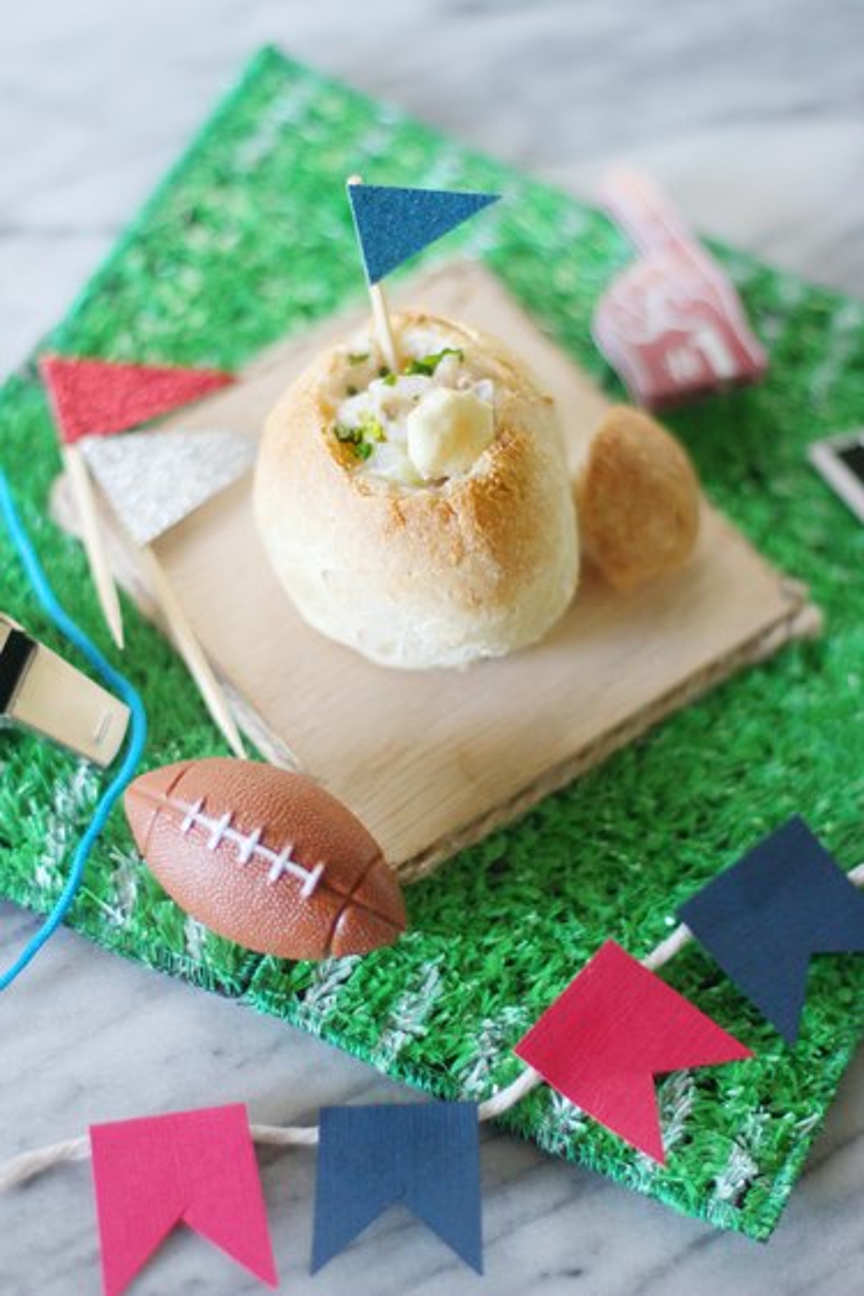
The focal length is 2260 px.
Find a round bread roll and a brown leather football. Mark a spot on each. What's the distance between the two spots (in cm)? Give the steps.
Round bread roll: pixel (420, 496), depth ≈ 41.2 cm
Brown leather football: pixel (266, 859), depth ≈ 39.8 cm
Gap across the image ≈ 7.0 cm
Depth gap = 41.2 - 39.8 = 1.4 cm
Straight-line distance = sqrt(gap across the image^2 + depth gap^2) = sqrt(7.0^2 + 1.4^2) = 7.1 cm
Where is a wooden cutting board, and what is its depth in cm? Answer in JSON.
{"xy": [491, 706], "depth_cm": 44.7}
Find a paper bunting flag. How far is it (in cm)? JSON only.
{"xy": [623, 1045], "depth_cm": 41.5}
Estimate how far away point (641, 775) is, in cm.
45.1
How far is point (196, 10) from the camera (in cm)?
56.6
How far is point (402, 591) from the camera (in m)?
0.42
